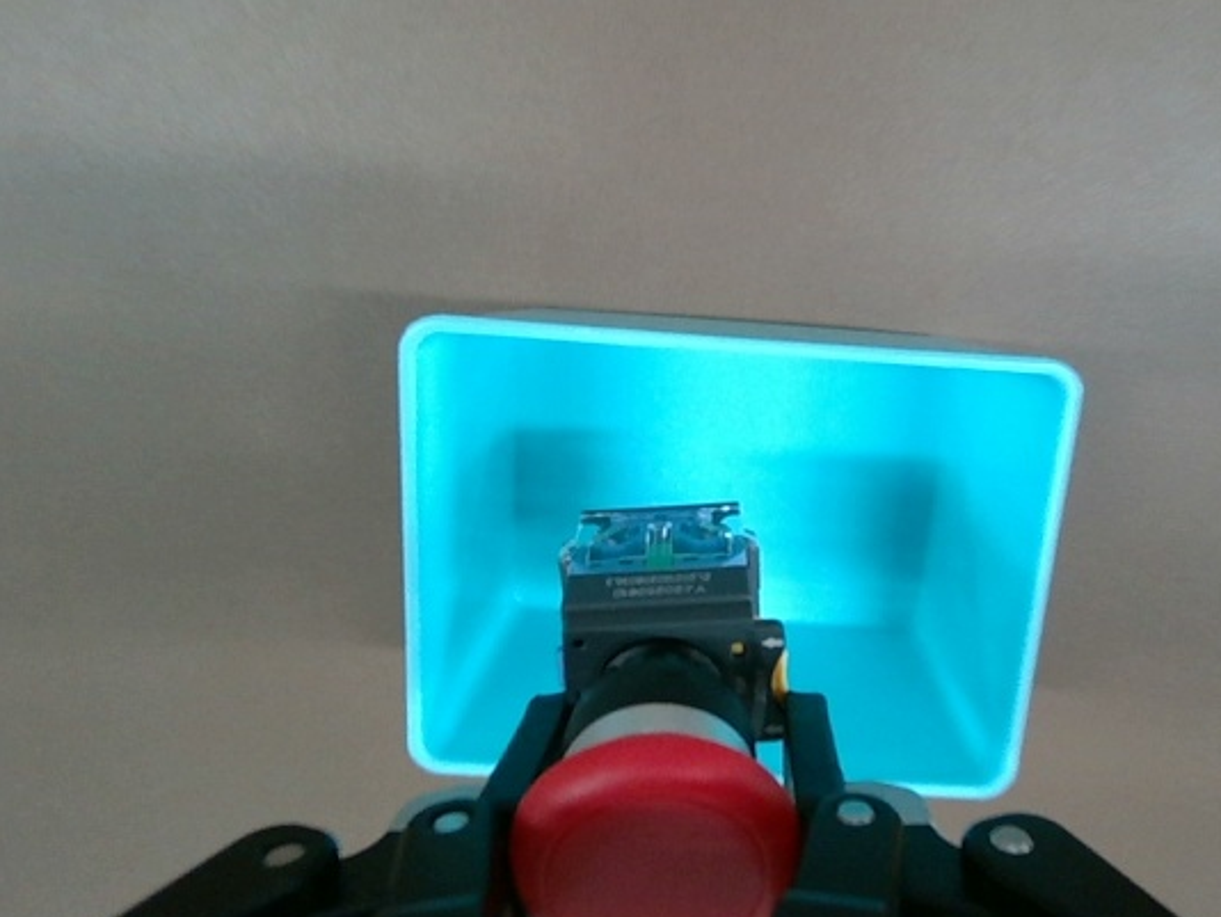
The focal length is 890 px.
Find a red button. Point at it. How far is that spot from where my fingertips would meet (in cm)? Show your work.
Where the fingertips would meet: at (678, 745), depth ≈ 16.4 cm
Red button: at (652, 840), depth ≈ 10.8 cm
Forward = object depth - fingertip depth = 10.8 - 16.4 = -5.6 cm
Right of the fingertips ≈ 0.0 cm
Down from the fingertips ≈ -1.0 cm
Straight-line distance = sqrt(forward^2 + right^2 + down^2) = sqrt((-5.6)^2 + 0.0^2 + (-1.0)^2) = 5.7 cm
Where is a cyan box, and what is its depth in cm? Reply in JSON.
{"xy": [897, 467], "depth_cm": 26.4}
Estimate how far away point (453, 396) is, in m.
0.207
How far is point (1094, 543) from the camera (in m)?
0.273
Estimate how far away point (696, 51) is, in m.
0.237
